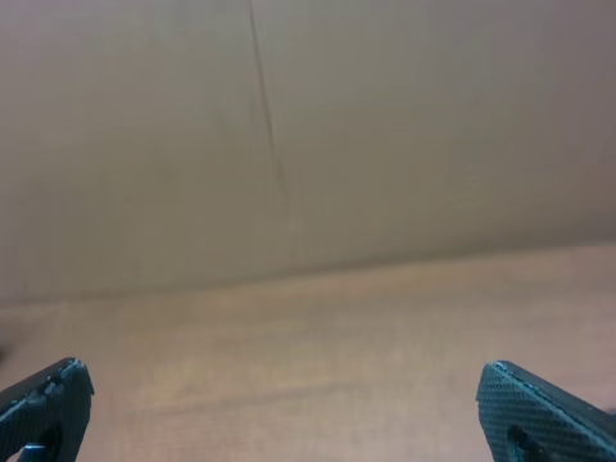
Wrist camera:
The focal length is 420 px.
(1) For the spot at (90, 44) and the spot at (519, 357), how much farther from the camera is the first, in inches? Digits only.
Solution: 5.3
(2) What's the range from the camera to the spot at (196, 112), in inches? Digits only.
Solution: 22.6
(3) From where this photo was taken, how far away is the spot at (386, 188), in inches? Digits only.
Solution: 23.9
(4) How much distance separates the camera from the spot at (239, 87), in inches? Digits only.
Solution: 21.9
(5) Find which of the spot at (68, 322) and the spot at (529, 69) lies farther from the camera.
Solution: spot at (68, 322)
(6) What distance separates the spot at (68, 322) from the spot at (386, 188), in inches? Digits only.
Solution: 21.4
